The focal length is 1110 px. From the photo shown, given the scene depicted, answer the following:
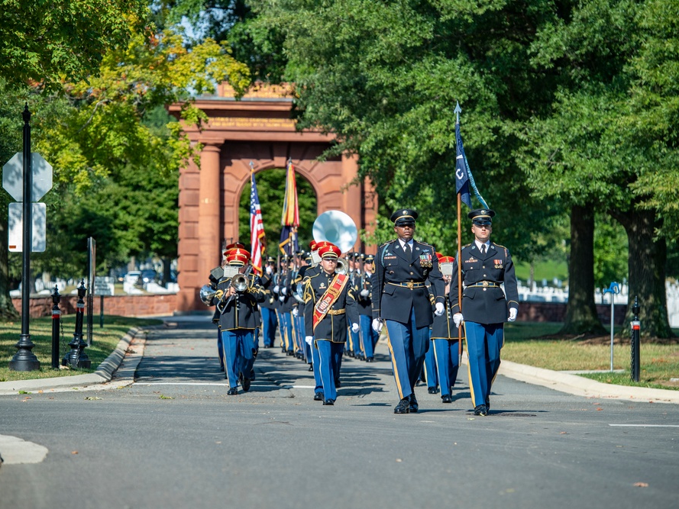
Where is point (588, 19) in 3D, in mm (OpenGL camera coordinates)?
(5237, 4948, -23475)

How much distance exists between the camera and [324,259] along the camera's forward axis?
47.3ft

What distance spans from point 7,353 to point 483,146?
38.5 ft

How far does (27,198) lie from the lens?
54.4ft

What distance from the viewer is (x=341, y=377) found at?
18.0 m

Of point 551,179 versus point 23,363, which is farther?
point 551,179

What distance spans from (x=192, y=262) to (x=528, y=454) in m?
40.5

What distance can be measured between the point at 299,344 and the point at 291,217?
7214 mm

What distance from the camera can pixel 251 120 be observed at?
48.4 meters

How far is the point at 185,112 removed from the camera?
34.1 metres

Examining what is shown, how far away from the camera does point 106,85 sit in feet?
102

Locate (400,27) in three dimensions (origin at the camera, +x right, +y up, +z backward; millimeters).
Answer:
(1330, 4941, -24253)

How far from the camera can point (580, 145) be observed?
23.5m

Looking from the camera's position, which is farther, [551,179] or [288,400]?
[551,179]

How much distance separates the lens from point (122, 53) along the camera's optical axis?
30.9m

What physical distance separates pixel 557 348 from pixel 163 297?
30.6 metres

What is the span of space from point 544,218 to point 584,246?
381 inches

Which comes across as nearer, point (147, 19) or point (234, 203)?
point (147, 19)

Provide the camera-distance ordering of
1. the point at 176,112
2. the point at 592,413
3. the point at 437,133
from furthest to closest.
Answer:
the point at 176,112 > the point at 437,133 > the point at 592,413

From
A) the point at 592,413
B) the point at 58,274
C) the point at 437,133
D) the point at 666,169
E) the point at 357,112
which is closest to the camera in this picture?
the point at 592,413

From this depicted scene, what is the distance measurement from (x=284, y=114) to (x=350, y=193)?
4.55 metres

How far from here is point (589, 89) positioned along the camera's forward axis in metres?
24.2

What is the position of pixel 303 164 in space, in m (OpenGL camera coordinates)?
(-1.60, 4.01, -49.48)
